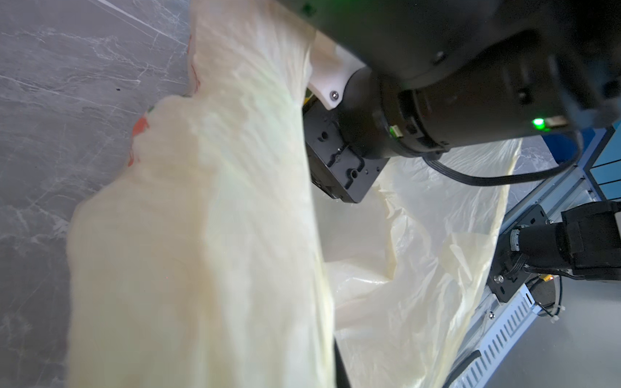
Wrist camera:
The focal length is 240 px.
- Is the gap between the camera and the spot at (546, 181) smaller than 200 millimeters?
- No.
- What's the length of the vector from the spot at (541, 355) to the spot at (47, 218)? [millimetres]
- Just about 628 millimeters.
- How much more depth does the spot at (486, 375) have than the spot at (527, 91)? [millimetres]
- Around 241 millimeters deeper.
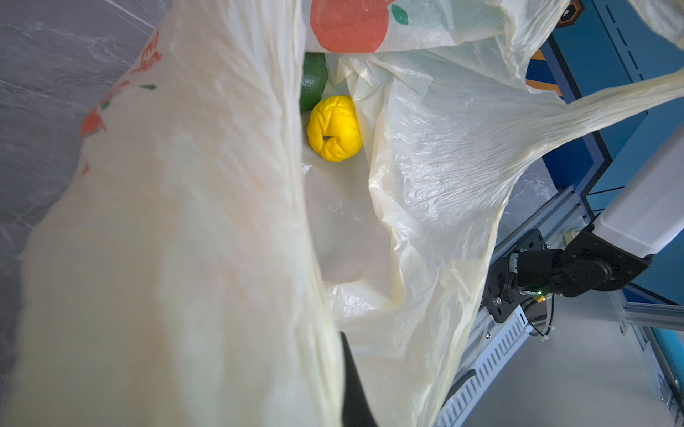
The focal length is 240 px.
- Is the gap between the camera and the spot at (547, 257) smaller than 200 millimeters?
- No.
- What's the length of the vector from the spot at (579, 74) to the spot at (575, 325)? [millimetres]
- Just about 473 millimeters.
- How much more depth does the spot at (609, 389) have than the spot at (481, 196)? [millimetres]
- Around 259 millimeters deeper.
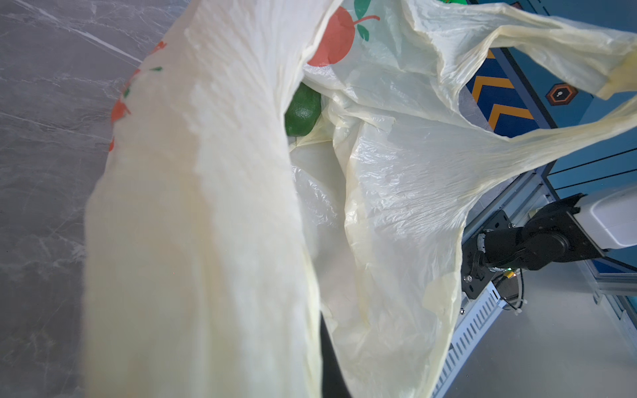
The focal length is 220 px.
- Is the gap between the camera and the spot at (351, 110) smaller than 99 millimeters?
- No.
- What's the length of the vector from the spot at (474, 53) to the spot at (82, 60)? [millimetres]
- Just about 404 millimeters.
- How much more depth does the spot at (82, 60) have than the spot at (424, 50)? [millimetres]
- Around 103 millimeters deeper.
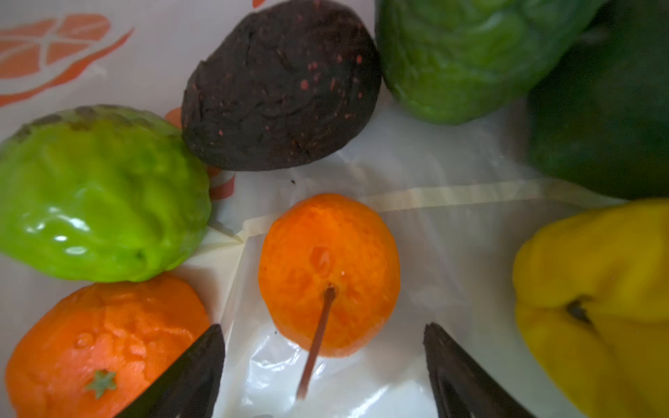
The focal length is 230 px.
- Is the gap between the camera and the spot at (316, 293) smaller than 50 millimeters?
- No.
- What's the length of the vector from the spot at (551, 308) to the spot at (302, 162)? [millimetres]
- Just about 101 millimeters.
